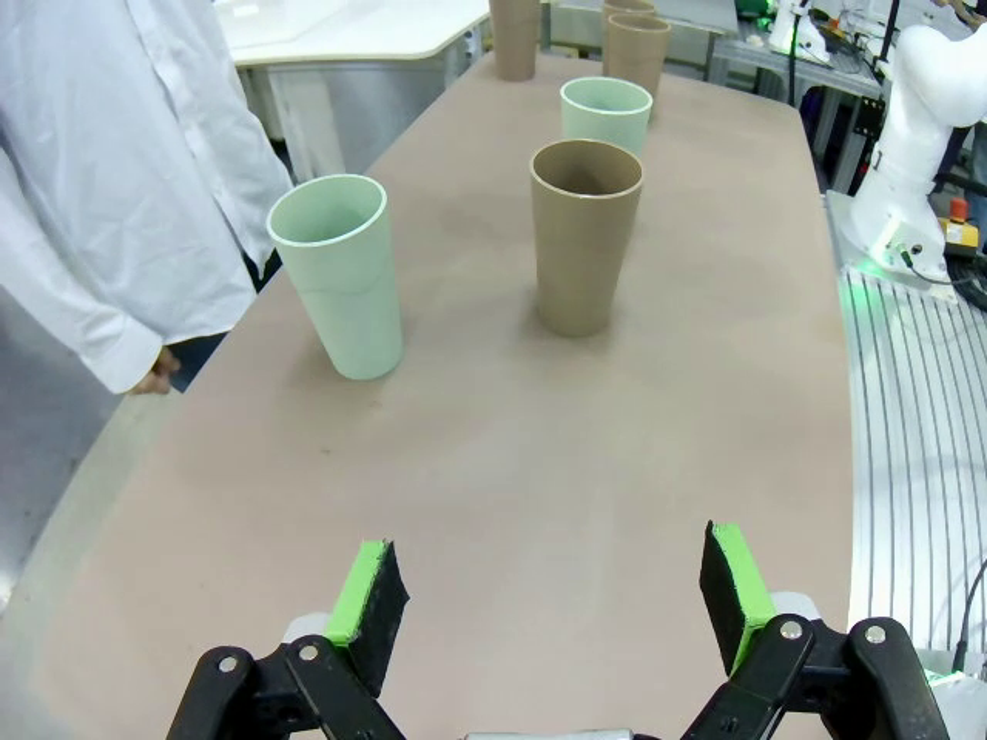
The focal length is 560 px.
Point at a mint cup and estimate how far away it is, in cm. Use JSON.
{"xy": [340, 275], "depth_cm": 37.8}
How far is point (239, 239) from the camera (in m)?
0.690
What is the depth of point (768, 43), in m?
1.500
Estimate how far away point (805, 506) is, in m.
0.395
